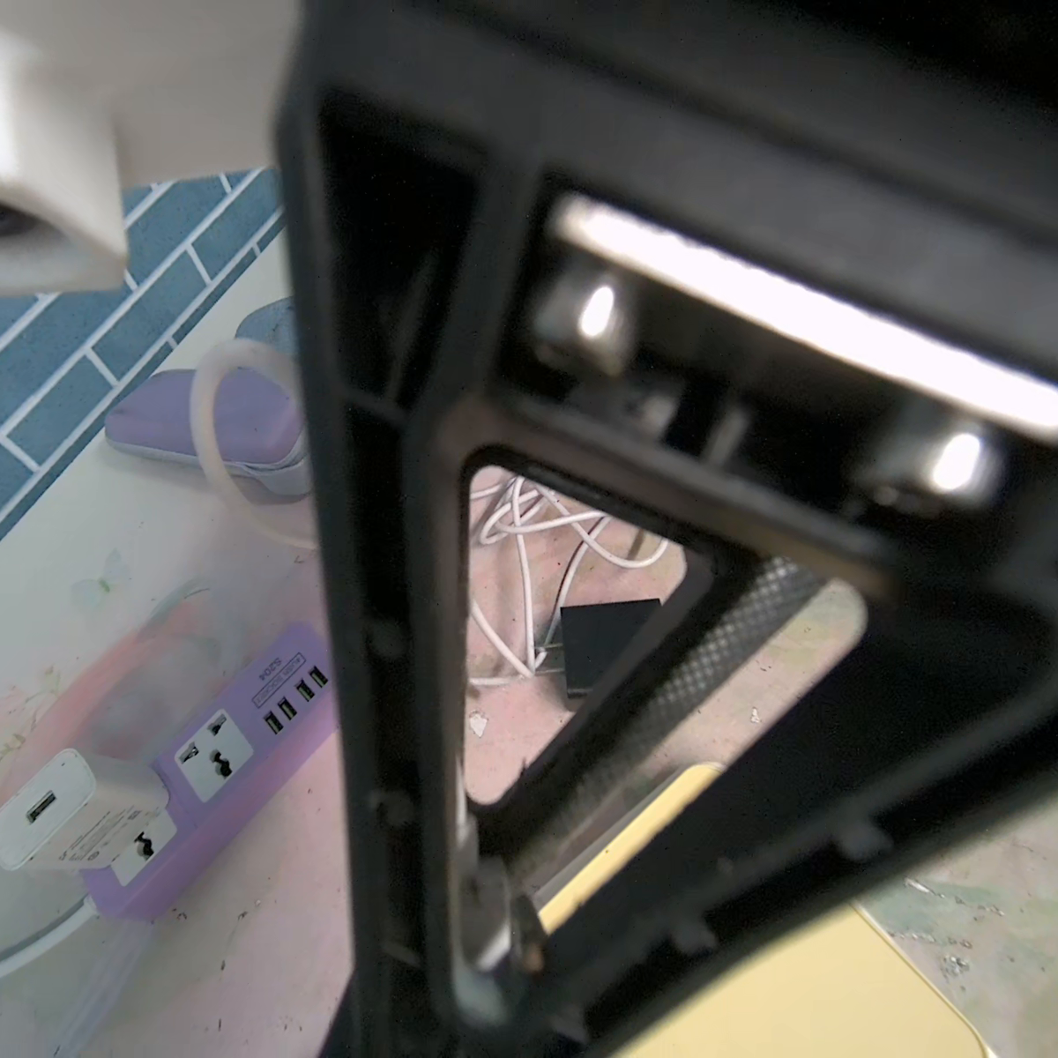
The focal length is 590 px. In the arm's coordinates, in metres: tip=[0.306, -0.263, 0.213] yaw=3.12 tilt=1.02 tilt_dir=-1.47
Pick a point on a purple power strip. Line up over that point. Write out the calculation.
Purple power strip: pixel (234, 755)
Where the gripper would land: (454, 902)
Offset right in the image ≈ -0.150 m
Offset up in the image ≈ 0.073 m
Image right, in the arm's axes = (cos(yaw), sin(yaw)) = (cos(3.12), sin(3.12)) = (-1.000, 0.022)
Image up, in the arm's axes = (-sin(yaw), cos(yaw)) = (-0.022, -1.000)
Move = offset right × image right + offset up × image up = -0.150 × (-1.000, 0.022) + 0.073 × (-0.022, -1.000) = (0.148, -0.076) m
New position = tip + move = (0.306, -0.263) + (0.148, -0.076) = (0.454, -0.339) m
Length of the move = √(0.148² + (-0.076)²) = 0.166 m
Lined up before the move (within 0.02 m)? 0.166 ≥ 0.02, so no
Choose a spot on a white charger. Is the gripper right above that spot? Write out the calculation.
White charger: pixel (81, 809)
Where the gripper would land: (454, 902)
Offset right in the image ≈ -0.183 m
Offset up in the image ≈ 0.040 m
Image right, in the arm's axes = (cos(yaw), sin(yaw)) = (cos(3.12), sin(3.12)) = (-1.000, 0.022)
Image up, in the arm's axes = (-sin(yaw), cos(yaw)) = (-0.022, -1.000)
Move = offset right × image right + offset up × image up = -0.183 × (-1.000, 0.022) + 0.040 × (-0.022, -1.000) = (0.182, -0.044) m
New position = tip + move = (0.306, -0.263) + (0.182, -0.044) = (0.488, -0.307) m
Length of the move = √(0.182² + (-0.044)²) = 0.187 m
Lined up (within 0.02 m)? 0.187 ≥ 0.02, so no
